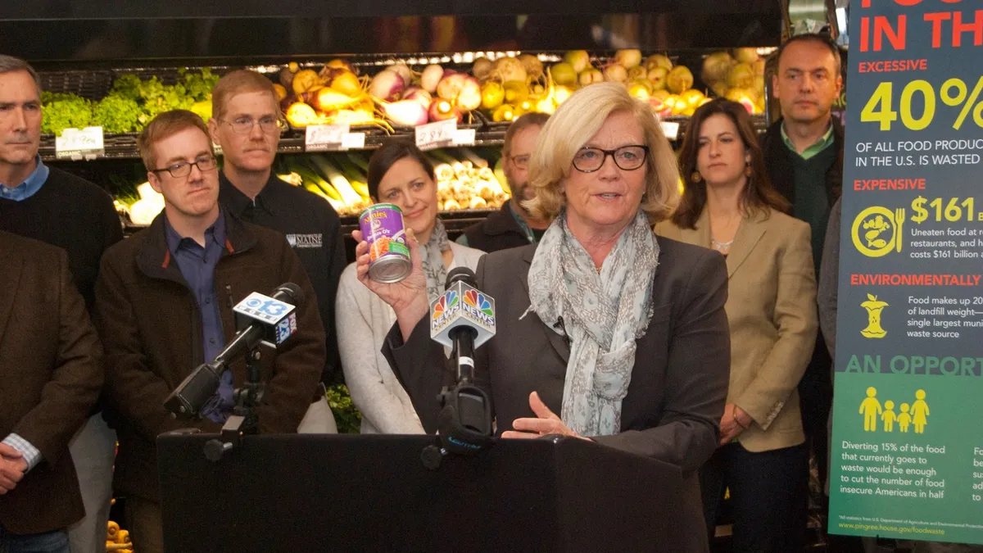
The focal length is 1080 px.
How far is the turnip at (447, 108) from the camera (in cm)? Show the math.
Edges: (428, 113), (461, 113)
Physical size ≈ 15.2 cm
Size in the image = 461 - 428 = 33 px
Distance from the camera = focal length * physical size / size in the image = 1080 * 15.2 / 33 = 497.5 cm
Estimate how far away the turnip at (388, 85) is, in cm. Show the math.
Edges: (368, 87), (405, 87)
Physical size ≈ 17.2 cm
Size in the image = 405 - 368 = 37 px
Distance from the camera = focal length * physical size / size in the image = 1080 * 17.2 / 37 = 502.1 cm
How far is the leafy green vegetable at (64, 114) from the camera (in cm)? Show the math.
Edges: (42, 114), (92, 114)
Physical size ≈ 21.2 cm
Size in the image = 92 - 42 = 50 px
Distance from the camera = focal length * physical size / size in the image = 1080 * 21.2 / 50 = 457.9 cm
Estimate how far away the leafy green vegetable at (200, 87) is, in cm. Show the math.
Edges: (180, 79), (219, 79)
Physical size ≈ 17.5 cm
Size in the image = 219 - 180 = 39 px
Distance from the camera = focal length * physical size / size in the image = 1080 * 17.5 / 39 = 484.6 cm
